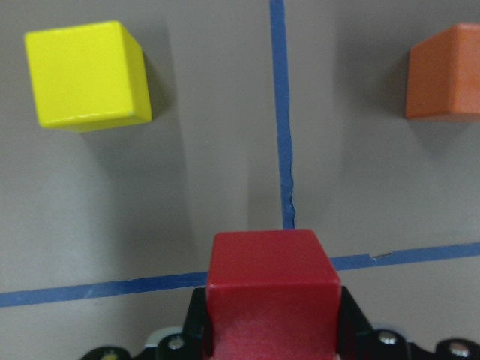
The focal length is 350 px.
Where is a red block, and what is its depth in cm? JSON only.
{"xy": [274, 289], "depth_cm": 12.7}
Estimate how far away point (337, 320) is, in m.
0.137
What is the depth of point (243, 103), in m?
0.216
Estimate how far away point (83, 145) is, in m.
0.214
